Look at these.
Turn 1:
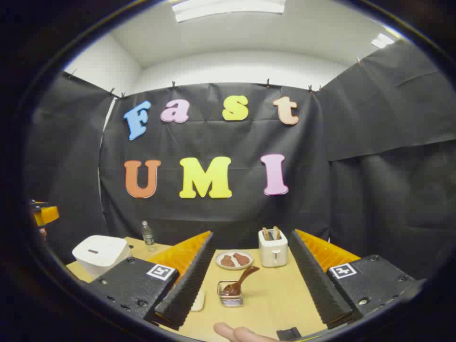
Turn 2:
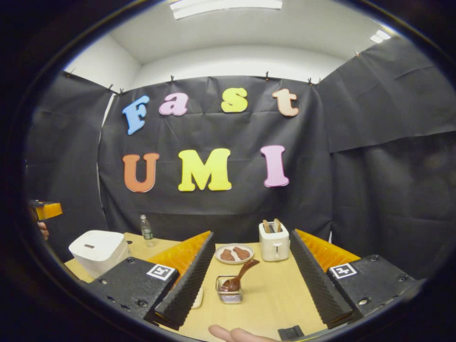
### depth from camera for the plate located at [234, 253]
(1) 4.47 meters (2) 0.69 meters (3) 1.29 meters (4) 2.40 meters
2

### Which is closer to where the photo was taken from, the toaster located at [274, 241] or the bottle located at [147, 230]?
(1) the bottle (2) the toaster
2

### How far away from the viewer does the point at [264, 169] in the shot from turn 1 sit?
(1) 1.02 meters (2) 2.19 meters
1

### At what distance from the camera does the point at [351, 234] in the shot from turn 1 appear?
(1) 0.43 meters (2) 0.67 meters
2

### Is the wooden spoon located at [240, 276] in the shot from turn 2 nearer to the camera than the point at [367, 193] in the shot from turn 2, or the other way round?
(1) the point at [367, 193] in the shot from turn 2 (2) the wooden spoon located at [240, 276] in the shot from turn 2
2

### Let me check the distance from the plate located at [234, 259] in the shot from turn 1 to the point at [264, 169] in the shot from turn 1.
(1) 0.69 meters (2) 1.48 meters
1

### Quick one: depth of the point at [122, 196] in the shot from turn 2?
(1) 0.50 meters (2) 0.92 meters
2

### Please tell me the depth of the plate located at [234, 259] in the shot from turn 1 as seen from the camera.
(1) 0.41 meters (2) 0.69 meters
2

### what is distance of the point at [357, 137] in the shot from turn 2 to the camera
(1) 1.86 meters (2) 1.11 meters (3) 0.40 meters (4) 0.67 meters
4

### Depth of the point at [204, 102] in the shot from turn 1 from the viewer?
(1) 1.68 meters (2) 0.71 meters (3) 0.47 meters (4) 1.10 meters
4

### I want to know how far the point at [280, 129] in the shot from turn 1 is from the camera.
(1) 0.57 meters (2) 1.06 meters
2

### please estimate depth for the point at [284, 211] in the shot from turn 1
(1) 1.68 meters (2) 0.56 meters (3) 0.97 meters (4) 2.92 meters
3

